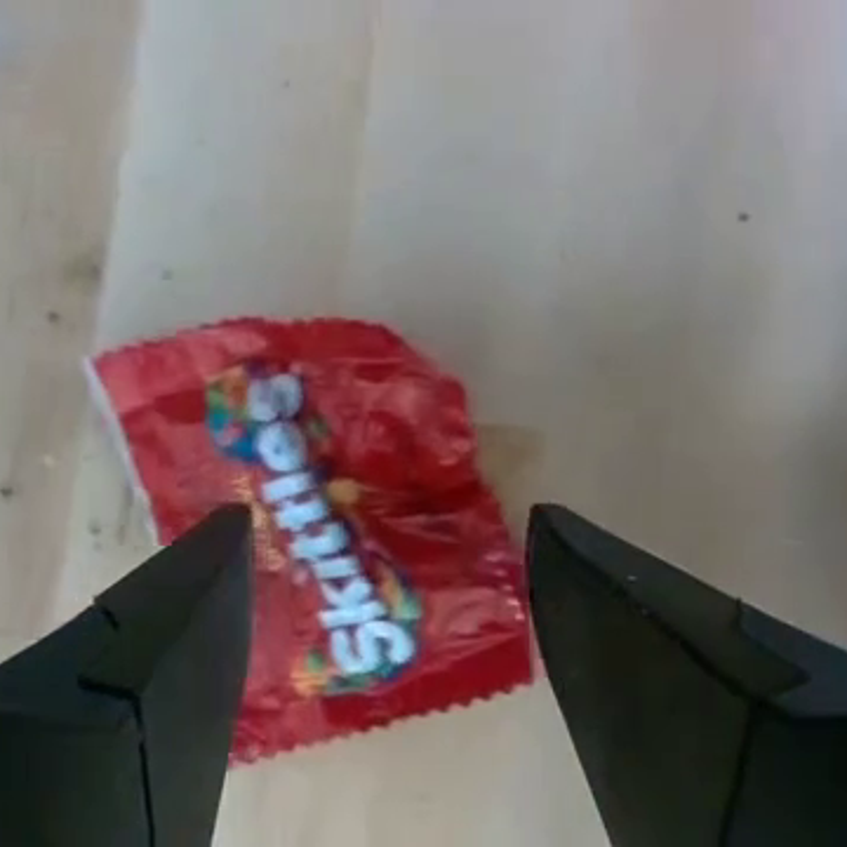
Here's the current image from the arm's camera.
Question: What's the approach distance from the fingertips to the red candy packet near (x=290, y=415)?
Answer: The red candy packet near (x=290, y=415): 32 mm.

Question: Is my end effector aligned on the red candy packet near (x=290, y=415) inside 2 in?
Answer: yes

